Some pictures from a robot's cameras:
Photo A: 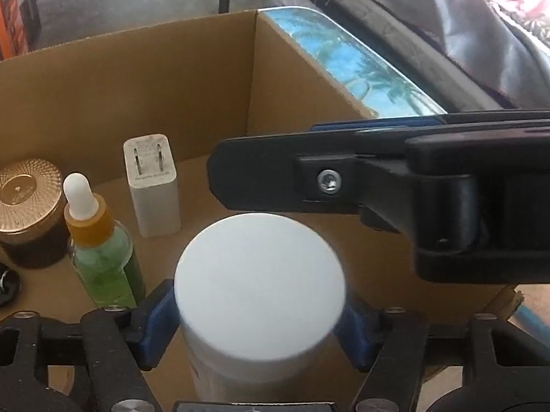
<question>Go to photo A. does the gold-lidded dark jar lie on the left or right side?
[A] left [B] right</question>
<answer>A</answer>
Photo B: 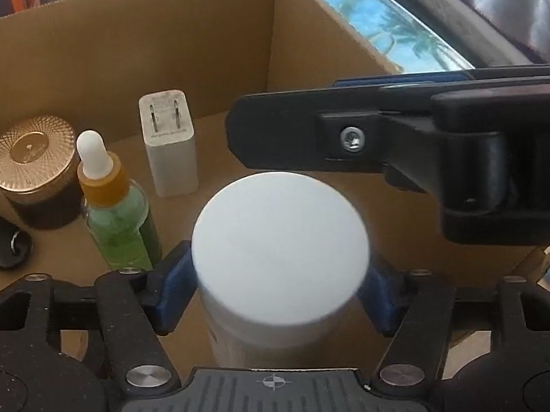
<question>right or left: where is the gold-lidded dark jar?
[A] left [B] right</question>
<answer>A</answer>
